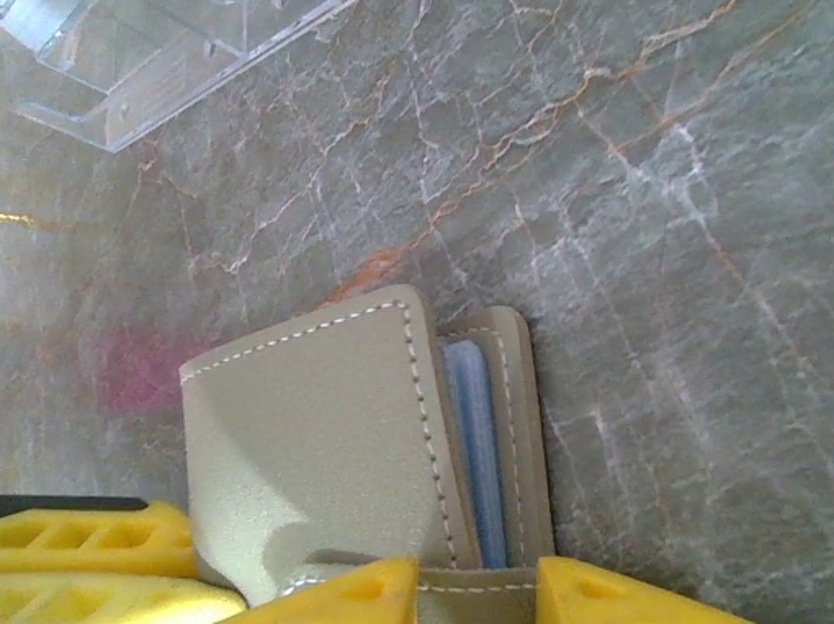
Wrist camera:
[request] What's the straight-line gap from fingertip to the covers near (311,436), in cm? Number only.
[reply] 3.7
